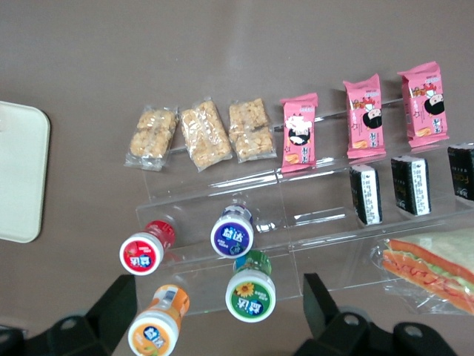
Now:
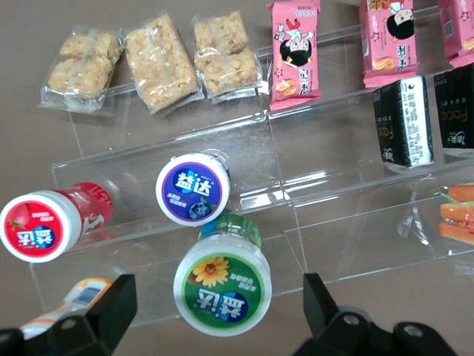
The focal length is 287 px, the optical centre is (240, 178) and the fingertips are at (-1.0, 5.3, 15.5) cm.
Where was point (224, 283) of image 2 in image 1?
[251, 296]
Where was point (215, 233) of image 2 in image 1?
[246, 267]
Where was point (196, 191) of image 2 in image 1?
[234, 239]
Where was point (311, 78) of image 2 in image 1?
[309, 153]
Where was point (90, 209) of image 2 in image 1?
[165, 241]
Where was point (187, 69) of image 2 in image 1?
[225, 143]
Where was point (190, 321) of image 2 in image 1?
[233, 313]
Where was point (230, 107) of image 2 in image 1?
[252, 164]
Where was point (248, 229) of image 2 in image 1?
[264, 262]
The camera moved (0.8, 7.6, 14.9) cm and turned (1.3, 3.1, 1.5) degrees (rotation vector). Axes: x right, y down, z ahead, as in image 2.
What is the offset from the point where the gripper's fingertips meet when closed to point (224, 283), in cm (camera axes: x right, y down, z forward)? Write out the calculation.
In image 1: (251, 296)
Lens distortion: small
With the camera's turn undone = (251, 296) rotated by (-1.3, -3.1, -1.5) degrees = (239, 303)
Parallax in y = 303 - 283 = 20 px
Pixels from centre = 303 - 178 = 125 px
Depth = (focal length * move down - pixels from centre * move ahead) / parallax = (287 * 7.6 - 125 * 14.9) / 20 = (2181.2 - 1862.5) / 20 = 318.7 / 20 = 15.9 cm
Right of the camera = (x - centre x) * depth / focal length = (224 - 240) * 15.9 / 287 = -0.9 cm
Down from the camera = (y - centre y) * depth / focal length = (283 - 178) * 15.9 / 287 = 5.8 cm
From the fingertips = (right, down, depth) - fingertips = (-0.9, 5.8, 15.9) - (-1.0, 5.3, 15.5) = (0.1, 0.5, 0.4) cm
Between the fingers? yes
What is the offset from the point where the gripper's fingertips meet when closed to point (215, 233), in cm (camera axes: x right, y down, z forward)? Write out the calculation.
In image 1: (246, 267)
Lens distortion: small
With the camera's turn undone = (246, 267) rotated by (-1.3, -3.1, -1.5) degrees = (233, 274)
Parallax in y = 274 - 233 = 41 px
Pixels from centre = 274 - 178 = 96 px
Depth = (focal length * move down - pixels from centre * move ahead) / parallax = (287 * 7.6 - 96 * 14.9) / 41 = (2181.2 - 1430.4) / 41 = 750.8 / 41 = 18.3 cm
Right of the camera = (x - centre x) * depth / focal length = (215 - 240) * 18.3 / 287 = -1.6 cm
Down from the camera = (y - centre y) * depth / focal length = (233 - 178) * 18.3 / 287 = 3.5 cm
From the fingertips = (right, down, depth) - fingertips = (-1.6, 3.5, 18.3) - (-1.0, 5.3, 15.5) = (-0.6, -1.8, 2.8) cm
Between the fingers? no
